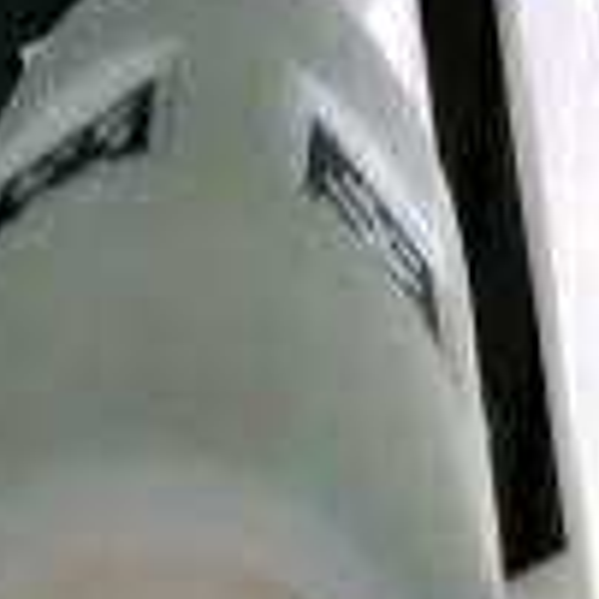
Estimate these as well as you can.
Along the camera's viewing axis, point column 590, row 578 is 8.3 inches out.
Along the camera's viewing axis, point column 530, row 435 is 9.2 inches out.
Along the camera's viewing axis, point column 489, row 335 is 9.1 inches out.
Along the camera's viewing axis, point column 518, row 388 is 9.2 inches out.
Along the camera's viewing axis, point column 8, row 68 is 8.9 inches out.
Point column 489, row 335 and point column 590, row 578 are 1.7 inches apart.
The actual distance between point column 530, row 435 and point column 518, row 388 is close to 0.3 inches.
